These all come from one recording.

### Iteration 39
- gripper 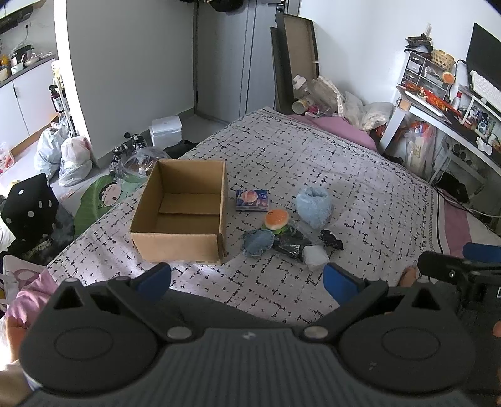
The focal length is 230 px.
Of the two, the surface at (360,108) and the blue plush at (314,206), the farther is the surface at (360,108).
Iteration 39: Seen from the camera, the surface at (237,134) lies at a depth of seventy-one centimetres.
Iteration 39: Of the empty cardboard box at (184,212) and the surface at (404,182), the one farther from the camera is the surface at (404,182).

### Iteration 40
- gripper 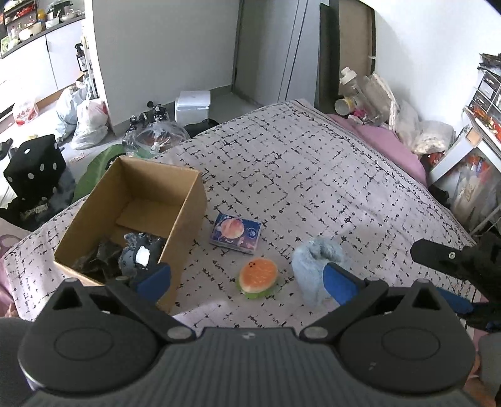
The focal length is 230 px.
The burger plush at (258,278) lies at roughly thirty centimetres from the camera.
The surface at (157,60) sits one hundred five centimetres from the camera.
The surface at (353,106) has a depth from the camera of seventy-one centimetres.

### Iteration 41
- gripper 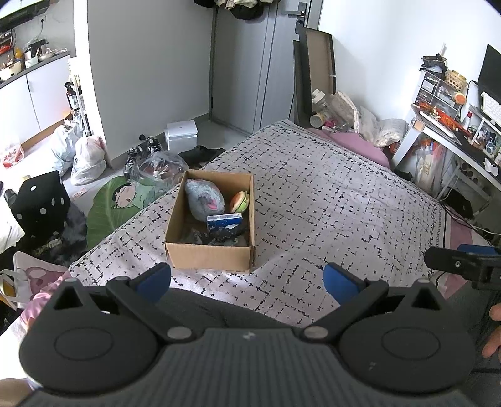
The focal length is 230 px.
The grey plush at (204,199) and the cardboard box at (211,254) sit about fourteen centimetres from each other.
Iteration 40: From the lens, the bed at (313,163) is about forty-nine centimetres away.
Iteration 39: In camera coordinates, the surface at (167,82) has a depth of one hundred thirty-eight centimetres.
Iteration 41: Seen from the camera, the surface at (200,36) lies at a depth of one hundred twenty-six centimetres.
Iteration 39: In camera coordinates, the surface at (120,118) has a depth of one hundred twenty-three centimetres.
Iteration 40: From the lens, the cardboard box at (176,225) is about twenty-six centimetres away.
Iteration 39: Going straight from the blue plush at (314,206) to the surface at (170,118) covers one hundred thirty-four centimetres.
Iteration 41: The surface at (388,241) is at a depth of fifty-one centimetres.
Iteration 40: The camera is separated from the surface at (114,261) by twenty-eight centimetres.
